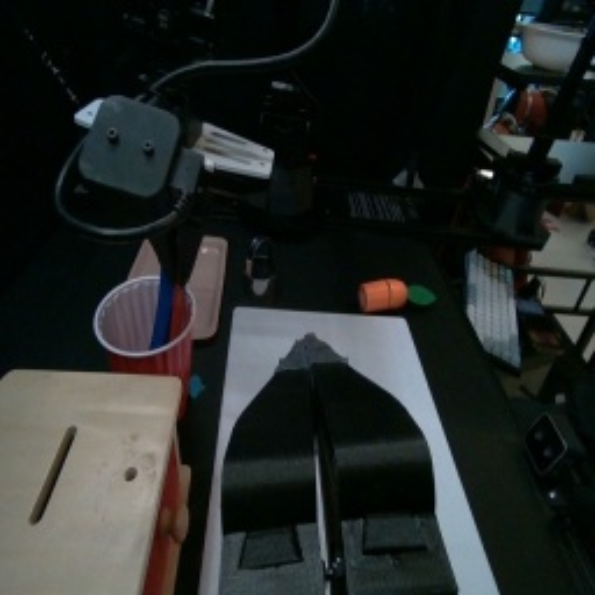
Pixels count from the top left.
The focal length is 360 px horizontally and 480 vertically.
How far into the scene is point (570, 468), counting from the camera? [mm] Leave out the unit.
=> 414
Find the real distance, not the image one, between point (570, 468) and point (66, 382). [mm] Leave out the unit.
=> 533
How much distance lies between point (268, 214) and point (554, 503), point to point? [mm] Leave out the unit.
=> 576
